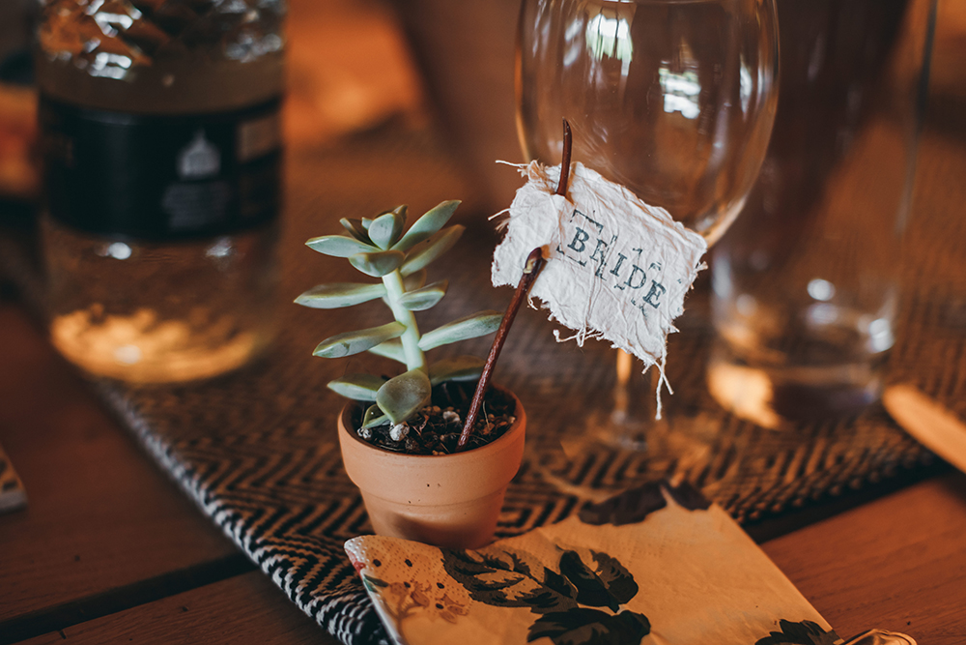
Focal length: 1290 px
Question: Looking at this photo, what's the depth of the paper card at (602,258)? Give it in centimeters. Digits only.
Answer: 36.4

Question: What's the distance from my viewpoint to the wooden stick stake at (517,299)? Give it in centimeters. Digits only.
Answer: 36.1

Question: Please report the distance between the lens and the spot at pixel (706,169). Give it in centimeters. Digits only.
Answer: 40.3

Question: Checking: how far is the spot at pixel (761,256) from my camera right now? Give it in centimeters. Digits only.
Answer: 53.6

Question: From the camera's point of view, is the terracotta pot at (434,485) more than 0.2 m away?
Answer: yes

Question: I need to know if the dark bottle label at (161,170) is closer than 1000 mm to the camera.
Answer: yes

